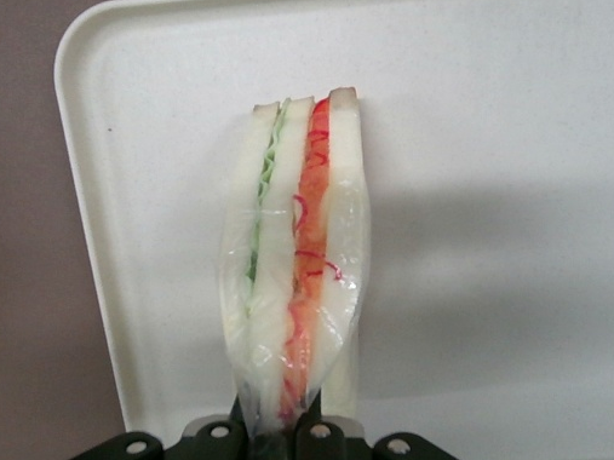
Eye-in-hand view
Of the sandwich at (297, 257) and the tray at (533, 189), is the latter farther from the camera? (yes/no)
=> yes
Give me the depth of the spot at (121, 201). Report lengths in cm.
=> 23.2 cm
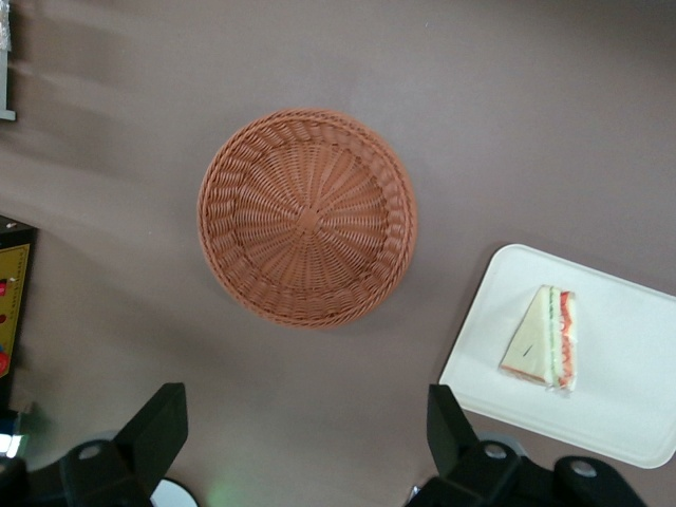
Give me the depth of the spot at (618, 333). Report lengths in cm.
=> 59.9 cm
